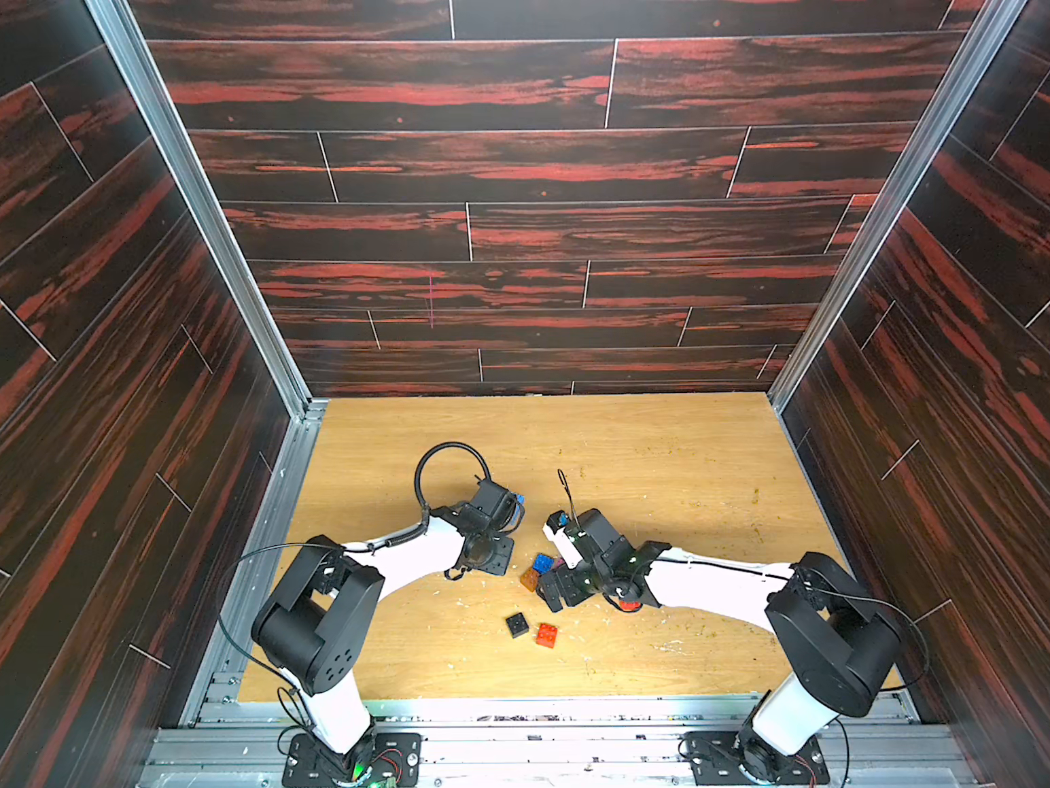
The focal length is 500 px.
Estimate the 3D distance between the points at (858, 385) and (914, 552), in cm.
33.1
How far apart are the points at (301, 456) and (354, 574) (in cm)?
76.9
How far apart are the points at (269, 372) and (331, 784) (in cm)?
83.4
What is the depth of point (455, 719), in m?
0.82
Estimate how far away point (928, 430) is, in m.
0.80
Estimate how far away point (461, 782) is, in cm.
74.0
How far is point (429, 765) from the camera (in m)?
0.76
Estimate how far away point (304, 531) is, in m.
1.02
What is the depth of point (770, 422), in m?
1.21
